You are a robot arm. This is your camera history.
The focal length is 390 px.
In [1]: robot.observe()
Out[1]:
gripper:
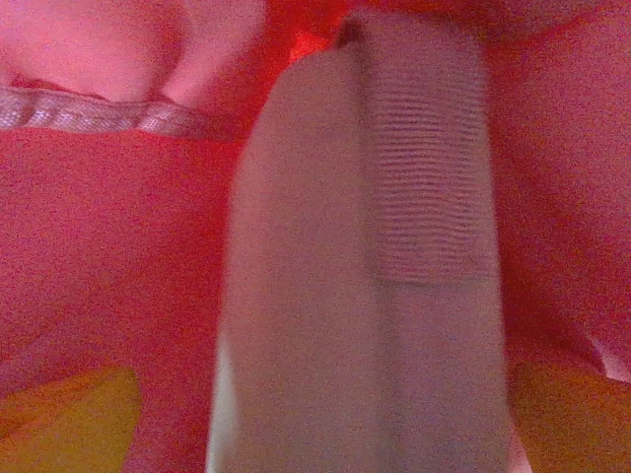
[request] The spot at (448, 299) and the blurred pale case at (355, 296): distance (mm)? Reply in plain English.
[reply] The spot at (448, 299) and the blurred pale case at (355, 296) sit about 18 mm from each other.
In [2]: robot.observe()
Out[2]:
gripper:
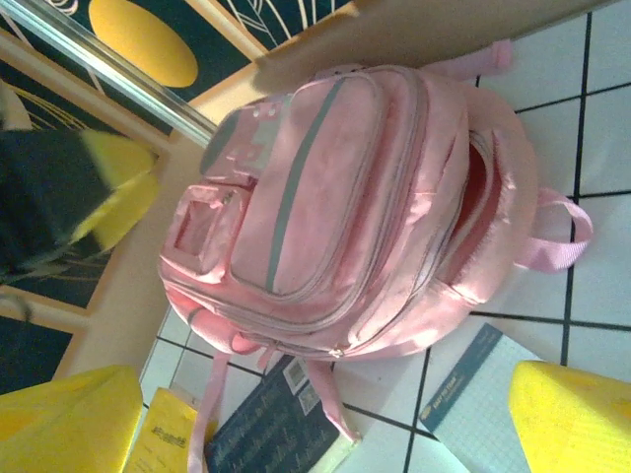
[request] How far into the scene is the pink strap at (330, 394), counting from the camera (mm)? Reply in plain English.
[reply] The camera sees the pink strap at (330, 394) at a depth of 365 mm.
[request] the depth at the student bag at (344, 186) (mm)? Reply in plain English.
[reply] The student bag at (344, 186) appears at a camera distance of 311 mm.
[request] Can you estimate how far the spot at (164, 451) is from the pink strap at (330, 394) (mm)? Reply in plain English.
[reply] A straight line from the pink strap at (330, 394) to the spot at (164, 451) would be 271 mm long.
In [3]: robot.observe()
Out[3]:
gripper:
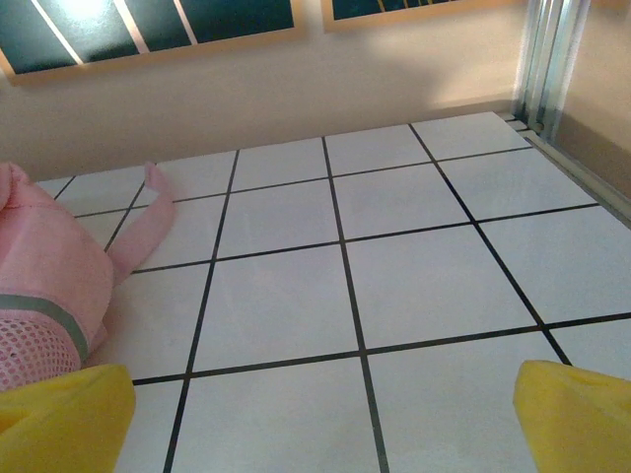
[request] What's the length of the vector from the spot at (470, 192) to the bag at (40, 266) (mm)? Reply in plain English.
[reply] A straight line from the spot at (470, 192) to the bag at (40, 266) would be 304 mm long.
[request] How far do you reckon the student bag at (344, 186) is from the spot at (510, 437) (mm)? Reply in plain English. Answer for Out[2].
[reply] The distance separating the student bag at (344, 186) and the spot at (510, 437) is roughly 210 mm.
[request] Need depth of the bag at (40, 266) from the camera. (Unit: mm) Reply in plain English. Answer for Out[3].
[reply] In camera coordinates, the bag at (40, 266) has a depth of 201 mm.
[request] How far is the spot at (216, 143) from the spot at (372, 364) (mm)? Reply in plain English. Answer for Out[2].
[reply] The Euclidean distance from the spot at (216, 143) to the spot at (372, 364) measures 356 mm.
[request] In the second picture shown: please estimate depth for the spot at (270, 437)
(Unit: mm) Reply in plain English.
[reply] Seen from the camera, the spot at (270, 437) lies at a depth of 393 mm.
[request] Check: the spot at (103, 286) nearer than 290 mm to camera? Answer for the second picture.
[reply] No
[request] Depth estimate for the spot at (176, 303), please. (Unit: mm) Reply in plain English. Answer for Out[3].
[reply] Seen from the camera, the spot at (176, 303) lies at a depth of 269 mm.
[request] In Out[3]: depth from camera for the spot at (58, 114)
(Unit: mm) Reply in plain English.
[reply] In camera coordinates, the spot at (58, 114) has a depth of 447 mm.
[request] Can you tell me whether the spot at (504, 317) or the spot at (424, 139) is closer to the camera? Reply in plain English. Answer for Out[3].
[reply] Between the spot at (504, 317) and the spot at (424, 139), the one that comes first in depth is the spot at (504, 317).
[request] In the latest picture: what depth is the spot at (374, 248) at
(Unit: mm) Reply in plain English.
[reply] Relative to the camera, the spot at (374, 248) sits at a depth of 285 mm.
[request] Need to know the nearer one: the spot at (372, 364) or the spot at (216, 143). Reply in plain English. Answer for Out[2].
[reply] Of the spot at (372, 364) and the spot at (216, 143), the shallower in depth is the spot at (372, 364).
